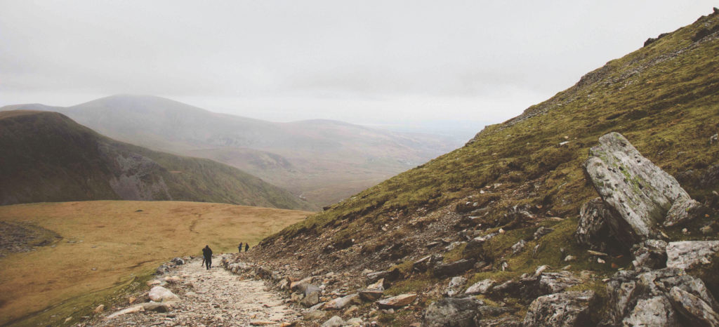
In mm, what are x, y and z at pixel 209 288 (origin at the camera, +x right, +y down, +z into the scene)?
(-14290, 11881, 27672)

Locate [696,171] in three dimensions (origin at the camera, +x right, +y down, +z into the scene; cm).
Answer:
(1549, 37, 1333)

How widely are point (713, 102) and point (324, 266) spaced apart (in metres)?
37.7

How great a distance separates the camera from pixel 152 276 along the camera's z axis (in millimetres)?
32250

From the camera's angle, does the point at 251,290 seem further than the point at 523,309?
Yes

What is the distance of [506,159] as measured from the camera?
35.3 m

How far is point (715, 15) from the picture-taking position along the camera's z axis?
189 feet

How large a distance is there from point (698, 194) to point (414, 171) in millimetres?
47041

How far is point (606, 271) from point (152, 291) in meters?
27.8

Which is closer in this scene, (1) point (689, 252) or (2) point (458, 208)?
(1) point (689, 252)

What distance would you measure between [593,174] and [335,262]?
20.8m

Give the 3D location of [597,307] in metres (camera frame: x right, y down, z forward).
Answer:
(6.37, 3.84, 7.75)

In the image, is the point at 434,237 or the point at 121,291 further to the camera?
the point at 121,291

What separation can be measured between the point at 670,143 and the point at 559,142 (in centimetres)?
1535

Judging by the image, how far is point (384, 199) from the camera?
40.5 meters

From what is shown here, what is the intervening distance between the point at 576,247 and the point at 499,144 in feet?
133

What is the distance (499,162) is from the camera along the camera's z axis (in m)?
34.9

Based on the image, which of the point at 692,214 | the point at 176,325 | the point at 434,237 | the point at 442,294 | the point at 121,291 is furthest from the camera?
the point at 121,291

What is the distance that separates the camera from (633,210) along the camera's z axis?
34.1 feet

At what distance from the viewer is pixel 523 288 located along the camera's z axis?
10797mm

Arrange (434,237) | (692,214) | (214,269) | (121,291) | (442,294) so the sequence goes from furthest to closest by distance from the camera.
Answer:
1. (214,269)
2. (121,291)
3. (434,237)
4. (442,294)
5. (692,214)

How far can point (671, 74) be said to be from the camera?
42.8 m

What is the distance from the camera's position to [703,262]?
22.8 feet
